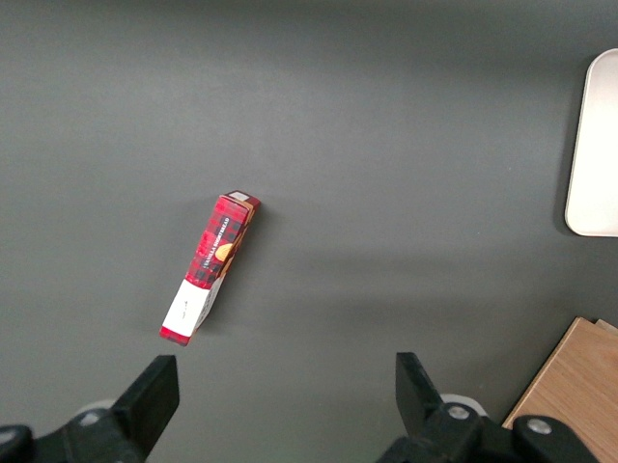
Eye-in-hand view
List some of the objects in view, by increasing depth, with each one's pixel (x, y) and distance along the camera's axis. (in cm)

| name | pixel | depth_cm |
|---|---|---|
| red plaid box | [225, 230] | 48.3 |
| white tray | [592, 203] | 56.2 |

